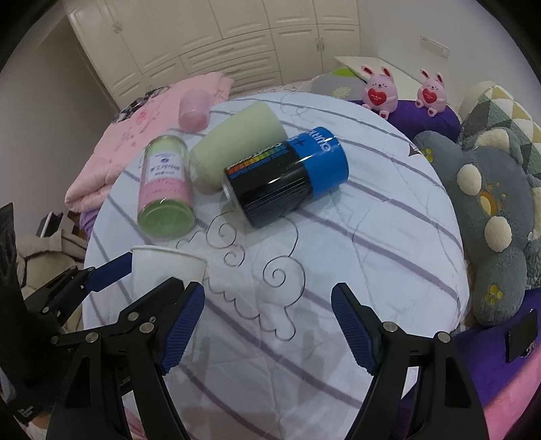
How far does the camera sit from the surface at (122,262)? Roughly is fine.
153 millimetres
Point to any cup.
(166,267)
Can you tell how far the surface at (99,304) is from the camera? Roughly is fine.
202 millimetres
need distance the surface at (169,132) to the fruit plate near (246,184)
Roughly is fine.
This photo doesn't show any fruit plate.
